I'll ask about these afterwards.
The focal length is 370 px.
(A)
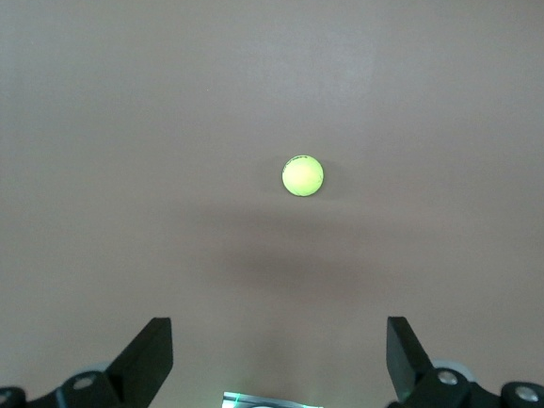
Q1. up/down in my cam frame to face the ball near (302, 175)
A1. Looks like up.

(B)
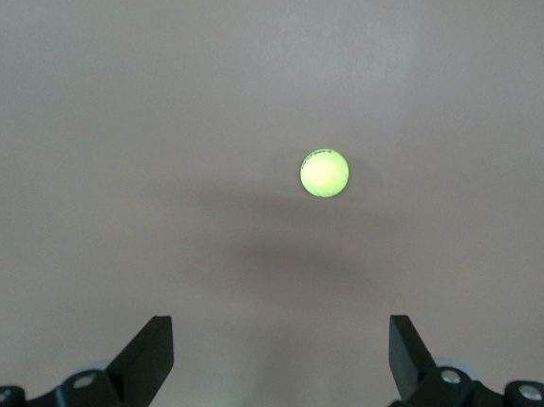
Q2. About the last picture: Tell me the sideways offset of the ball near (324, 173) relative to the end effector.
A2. Should be 3.7 centimetres right.

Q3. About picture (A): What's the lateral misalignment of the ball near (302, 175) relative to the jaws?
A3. That's 0.7 centimetres right.

